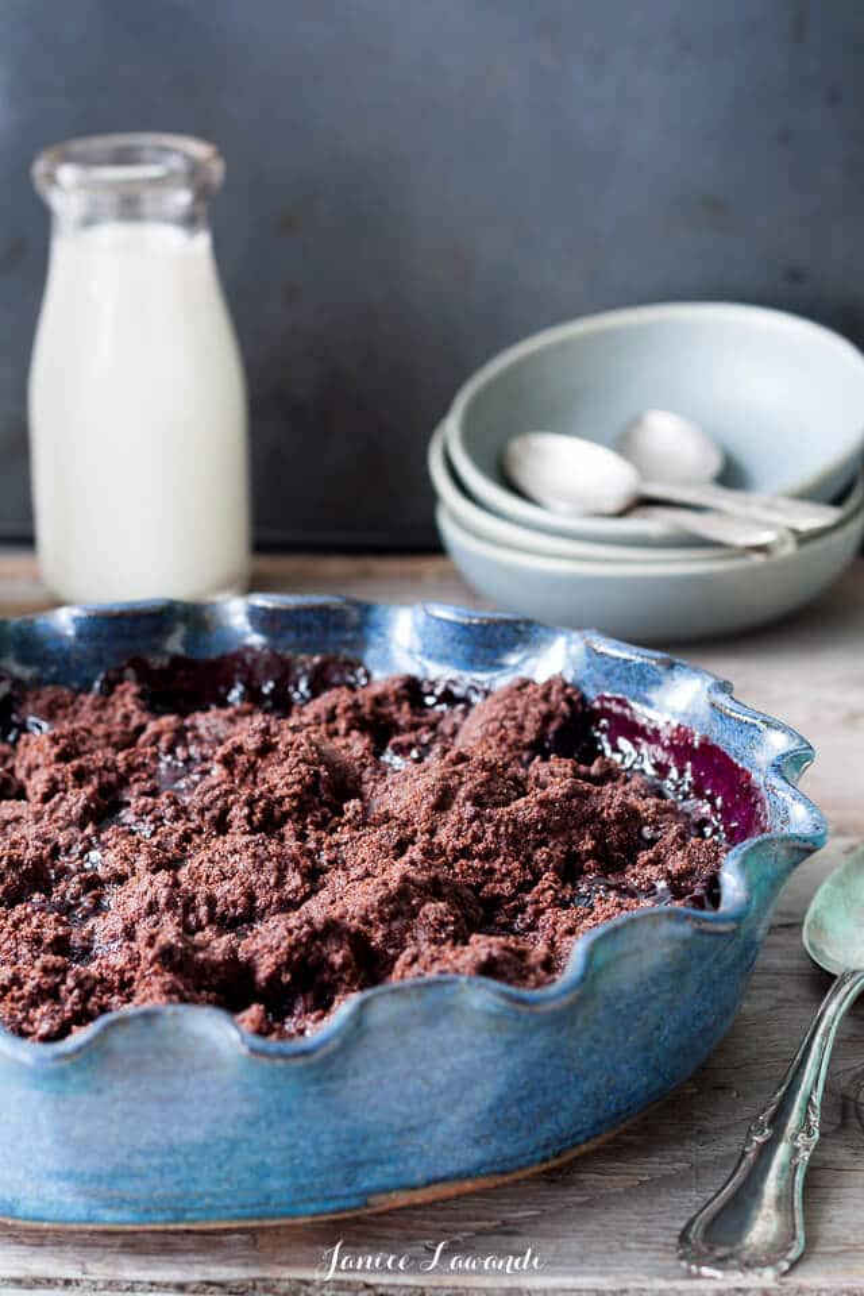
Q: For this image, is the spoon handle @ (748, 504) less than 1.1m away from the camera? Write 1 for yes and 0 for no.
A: 1
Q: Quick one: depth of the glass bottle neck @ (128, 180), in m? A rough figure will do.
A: 0.75m
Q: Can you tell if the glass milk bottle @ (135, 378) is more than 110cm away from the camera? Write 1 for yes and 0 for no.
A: 0
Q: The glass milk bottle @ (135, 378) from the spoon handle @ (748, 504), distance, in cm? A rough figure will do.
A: 19cm
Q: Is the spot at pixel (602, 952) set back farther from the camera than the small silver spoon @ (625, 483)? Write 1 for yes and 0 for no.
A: 0
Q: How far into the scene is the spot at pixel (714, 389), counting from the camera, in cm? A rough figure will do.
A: 85cm
